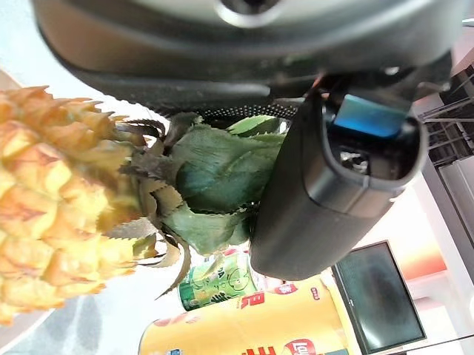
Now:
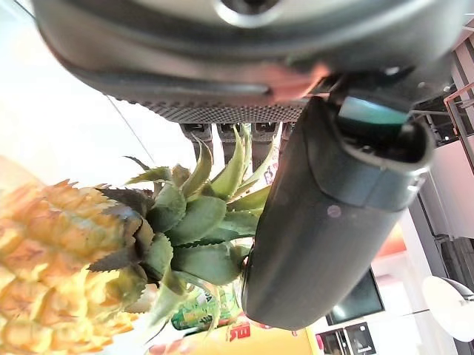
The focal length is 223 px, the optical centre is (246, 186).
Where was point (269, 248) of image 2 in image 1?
on the gripper
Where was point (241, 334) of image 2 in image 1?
[253, 301]
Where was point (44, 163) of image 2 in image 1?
hidden
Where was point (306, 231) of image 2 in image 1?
on the gripper
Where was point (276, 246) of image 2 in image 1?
on the gripper
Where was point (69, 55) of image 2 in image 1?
on the gripper
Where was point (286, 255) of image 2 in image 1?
on the gripper
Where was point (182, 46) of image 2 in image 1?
on the gripper
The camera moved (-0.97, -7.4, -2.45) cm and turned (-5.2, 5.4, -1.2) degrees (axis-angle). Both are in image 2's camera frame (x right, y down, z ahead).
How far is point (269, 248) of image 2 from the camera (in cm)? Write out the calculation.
In image 1: it moves with the camera, so can't triangulate
Depth ≈ 7.1 cm
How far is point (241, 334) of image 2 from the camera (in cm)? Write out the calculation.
In image 1: (253, 301)
Lens distortion: small
With the camera's turn undone = (253, 301) rotated by (5.2, -5.4, 1.2) degrees = (230, 277)
Parallax in y = 277 − 334 = -57 px
Pixels from centre = 277 − 186 = 91 px
Depth = (focal length × move down − pixels from centre × move ahead) / parallax = (223 × (-7.4) − 91 × (-2.45)) / (-57) = (-1650.2 − (-222.95)) / (-57) = -1427.25 / (-57) = 25.0 cm
